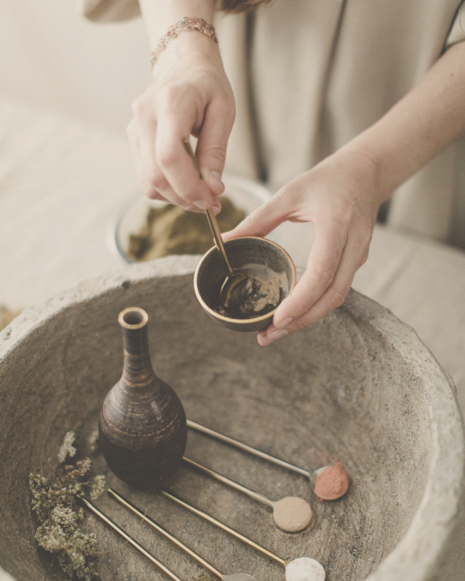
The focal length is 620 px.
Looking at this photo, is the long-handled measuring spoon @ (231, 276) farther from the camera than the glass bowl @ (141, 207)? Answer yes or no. No
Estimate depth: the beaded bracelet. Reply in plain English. From the look of it, the beaded bracelet is 484 millimetres from the camera.
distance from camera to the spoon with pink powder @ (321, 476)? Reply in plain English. Relative to the camera, the spoon with pink powder @ (321, 476) sits at a depth of 479 millimetres.
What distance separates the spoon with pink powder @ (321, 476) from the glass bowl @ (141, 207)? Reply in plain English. The straight-line distance between the spoon with pink powder @ (321, 476) and the glass bowl @ (141, 207) is 342 millimetres.
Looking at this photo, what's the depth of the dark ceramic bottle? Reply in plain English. The dark ceramic bottle appears at a camera distance of 443 millimetres.
